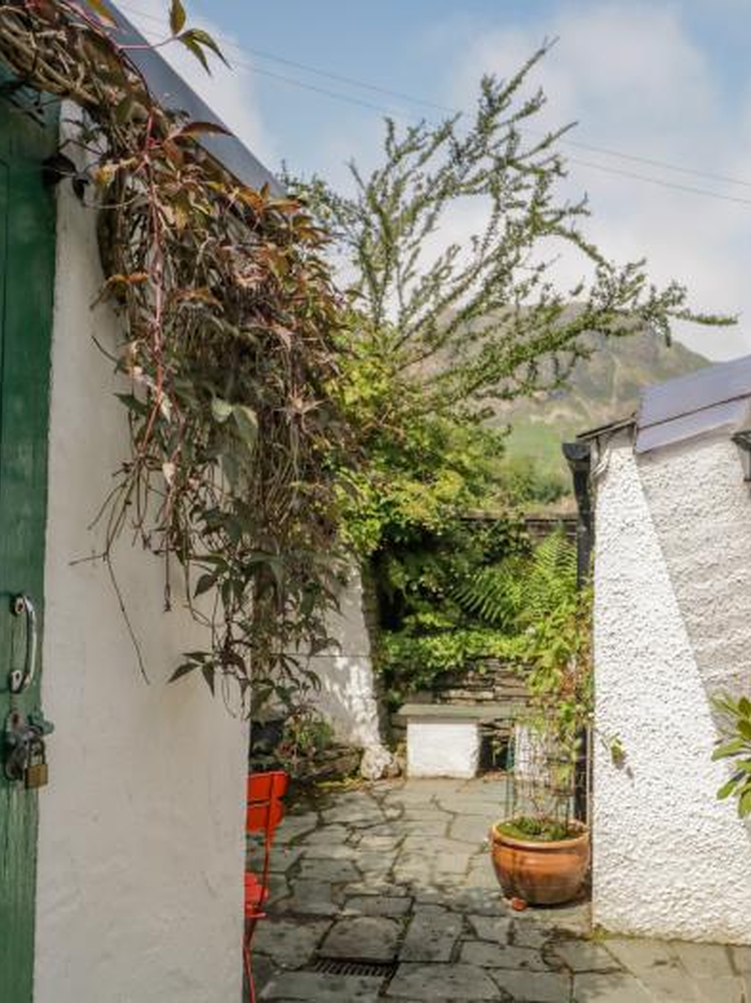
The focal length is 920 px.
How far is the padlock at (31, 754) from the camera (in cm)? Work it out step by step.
Endpoints: (35, 713), (26, 789)
Physical size ≈ 17.8 cm
Size in pixels = √((35 - 26)² + (789 - 713)²) = 77 px
Depth = focal length × physical size / size in pixels = 920 × 17.8 / 77 = 212.7 cm
